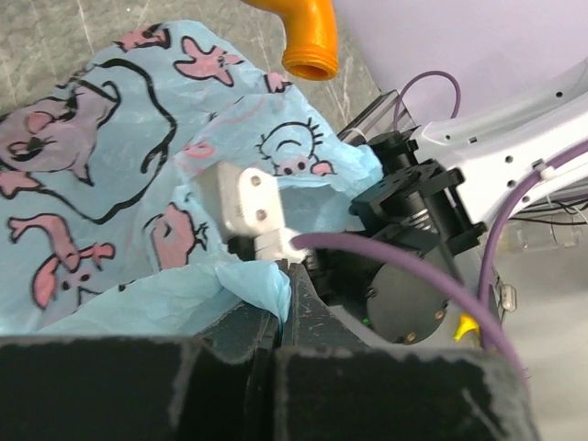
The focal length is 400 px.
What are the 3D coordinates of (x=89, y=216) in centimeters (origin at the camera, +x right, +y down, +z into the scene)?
(-15.7, -0.3, 30.9)

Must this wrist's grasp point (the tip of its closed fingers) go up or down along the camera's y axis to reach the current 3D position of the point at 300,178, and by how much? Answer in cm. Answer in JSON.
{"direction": "up", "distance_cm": 5.1}

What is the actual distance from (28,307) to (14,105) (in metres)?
0.169

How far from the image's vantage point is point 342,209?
322mm

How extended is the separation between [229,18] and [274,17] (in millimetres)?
88

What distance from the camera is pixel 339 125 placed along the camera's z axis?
0.625m

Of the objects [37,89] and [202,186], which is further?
[37,89]

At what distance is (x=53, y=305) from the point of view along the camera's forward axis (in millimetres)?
278

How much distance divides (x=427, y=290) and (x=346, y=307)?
51mm

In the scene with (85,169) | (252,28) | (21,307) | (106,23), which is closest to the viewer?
(21,307)

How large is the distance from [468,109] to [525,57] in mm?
123

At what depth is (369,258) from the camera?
9.18 inches

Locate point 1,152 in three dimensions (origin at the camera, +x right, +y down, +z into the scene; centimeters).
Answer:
(-22.2, -5.1, 30.5)

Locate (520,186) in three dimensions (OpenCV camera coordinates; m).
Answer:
(0.168, -0.026, 0.288)

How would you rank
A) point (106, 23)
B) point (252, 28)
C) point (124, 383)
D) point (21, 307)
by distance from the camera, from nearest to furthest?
point (124, 383) < point (21, 307) < point (106, 23) < point (252, 28)

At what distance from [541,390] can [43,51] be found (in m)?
1.504

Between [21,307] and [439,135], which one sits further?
[439,135]

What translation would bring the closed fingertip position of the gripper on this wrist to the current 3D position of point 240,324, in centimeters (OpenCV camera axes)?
(-1.0, 0.4, -6.3)

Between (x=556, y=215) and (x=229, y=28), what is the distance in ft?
2.132

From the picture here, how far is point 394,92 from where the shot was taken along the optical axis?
0.768 meters

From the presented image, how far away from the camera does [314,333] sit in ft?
0.266

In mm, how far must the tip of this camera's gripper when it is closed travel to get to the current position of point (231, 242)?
55

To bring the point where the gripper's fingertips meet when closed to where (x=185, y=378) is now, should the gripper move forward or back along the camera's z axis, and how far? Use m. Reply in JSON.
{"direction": "back", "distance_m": 0.116}

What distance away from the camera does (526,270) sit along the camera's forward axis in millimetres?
1019

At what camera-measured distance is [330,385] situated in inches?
1.24

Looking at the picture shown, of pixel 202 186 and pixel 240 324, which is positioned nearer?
pixel 240 324

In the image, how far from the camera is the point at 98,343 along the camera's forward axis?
0.115 feet
